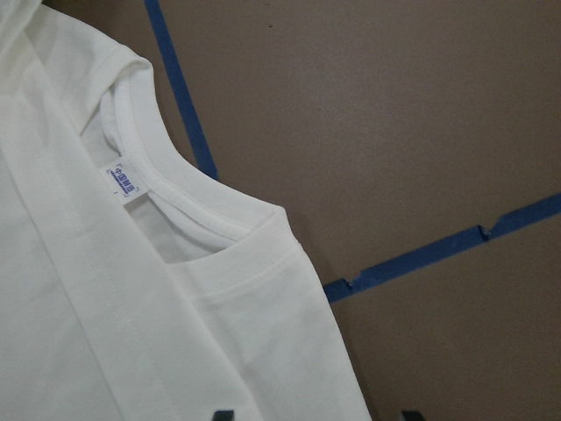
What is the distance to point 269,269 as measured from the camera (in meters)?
0.213

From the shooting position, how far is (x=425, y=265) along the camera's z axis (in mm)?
207

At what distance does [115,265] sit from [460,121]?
213mm

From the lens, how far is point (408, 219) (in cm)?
21.6

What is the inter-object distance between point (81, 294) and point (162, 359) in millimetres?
60

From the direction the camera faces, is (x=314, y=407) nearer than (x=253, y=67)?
Yes

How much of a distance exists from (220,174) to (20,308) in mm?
132

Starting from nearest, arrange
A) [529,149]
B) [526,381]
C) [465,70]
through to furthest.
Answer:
[526,381] < [529,149] < [465,70]

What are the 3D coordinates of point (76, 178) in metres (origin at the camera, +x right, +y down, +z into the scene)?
(-0.127, -0.019, 0.250)

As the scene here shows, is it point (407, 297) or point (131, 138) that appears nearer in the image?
point (407, 297)

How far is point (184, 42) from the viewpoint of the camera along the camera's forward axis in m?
0.284

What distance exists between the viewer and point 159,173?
0.245 metres

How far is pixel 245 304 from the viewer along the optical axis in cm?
20.8

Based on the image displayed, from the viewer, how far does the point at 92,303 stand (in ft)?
0.715

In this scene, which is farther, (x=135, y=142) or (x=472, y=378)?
(x=135, y=142)

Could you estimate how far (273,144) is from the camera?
24.4 cm

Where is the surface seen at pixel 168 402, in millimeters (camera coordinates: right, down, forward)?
(-54, 93, 195)

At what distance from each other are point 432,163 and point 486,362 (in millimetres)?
105

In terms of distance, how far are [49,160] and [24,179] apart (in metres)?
0.019

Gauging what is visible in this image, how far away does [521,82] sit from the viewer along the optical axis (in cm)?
24.2

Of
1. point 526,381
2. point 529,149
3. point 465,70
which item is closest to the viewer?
point 526,381

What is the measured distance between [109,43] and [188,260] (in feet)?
0.580

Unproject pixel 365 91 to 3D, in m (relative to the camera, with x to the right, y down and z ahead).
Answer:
(0.052, -0.073, 0.251)
